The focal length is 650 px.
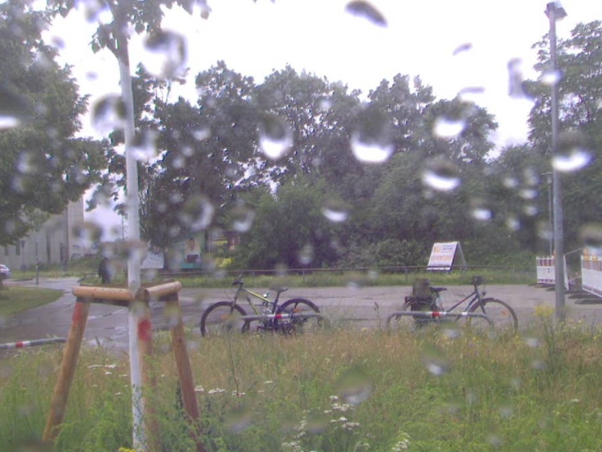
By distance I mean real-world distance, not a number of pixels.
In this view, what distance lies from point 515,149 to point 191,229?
26.4 metres

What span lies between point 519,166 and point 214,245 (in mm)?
20684

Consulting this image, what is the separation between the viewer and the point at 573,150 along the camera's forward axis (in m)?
42.8

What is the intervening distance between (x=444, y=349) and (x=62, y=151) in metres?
22.6

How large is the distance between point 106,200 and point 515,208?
95.1ft

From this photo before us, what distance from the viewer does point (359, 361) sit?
6.89 meters

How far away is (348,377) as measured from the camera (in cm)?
638

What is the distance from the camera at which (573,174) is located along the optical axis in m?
39.7

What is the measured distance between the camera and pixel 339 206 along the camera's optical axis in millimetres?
45958

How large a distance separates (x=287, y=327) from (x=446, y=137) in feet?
121

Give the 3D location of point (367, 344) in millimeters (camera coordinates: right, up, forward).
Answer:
(776, -1335, 7552)

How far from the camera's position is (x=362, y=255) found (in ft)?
135

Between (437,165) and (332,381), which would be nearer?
(332,381)

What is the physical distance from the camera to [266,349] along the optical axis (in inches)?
296

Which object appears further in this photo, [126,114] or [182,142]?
[182,142]

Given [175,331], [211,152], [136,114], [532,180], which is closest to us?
[136,114]

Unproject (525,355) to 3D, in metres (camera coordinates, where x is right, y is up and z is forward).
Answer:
(2.23, -1.24, 6.41)

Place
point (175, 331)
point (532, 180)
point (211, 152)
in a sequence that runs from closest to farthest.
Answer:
point (175, 331)
point (532, 180)
point (211, 152)

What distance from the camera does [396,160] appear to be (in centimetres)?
4632

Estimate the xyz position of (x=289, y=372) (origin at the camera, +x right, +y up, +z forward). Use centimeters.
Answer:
(-12, -139, 636)

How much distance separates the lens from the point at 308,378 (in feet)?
20.4

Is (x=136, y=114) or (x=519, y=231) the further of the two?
(x=519, y=231)

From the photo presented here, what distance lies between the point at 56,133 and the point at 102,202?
77.8ft
